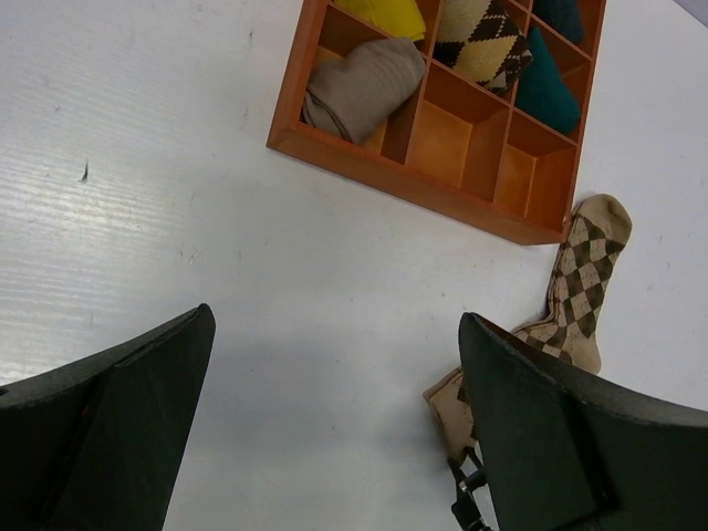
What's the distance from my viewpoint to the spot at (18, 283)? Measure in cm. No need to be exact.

approx. 25 centimetres

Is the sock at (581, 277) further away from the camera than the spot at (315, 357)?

yes

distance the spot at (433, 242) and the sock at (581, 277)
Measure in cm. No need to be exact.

approx. 18 centimetres

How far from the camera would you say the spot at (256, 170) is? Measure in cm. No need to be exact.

approx. 31 centimetres

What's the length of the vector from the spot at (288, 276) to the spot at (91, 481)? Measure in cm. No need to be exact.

approx. 24 centimetres

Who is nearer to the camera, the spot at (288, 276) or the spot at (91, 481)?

the spot at (91, 481)

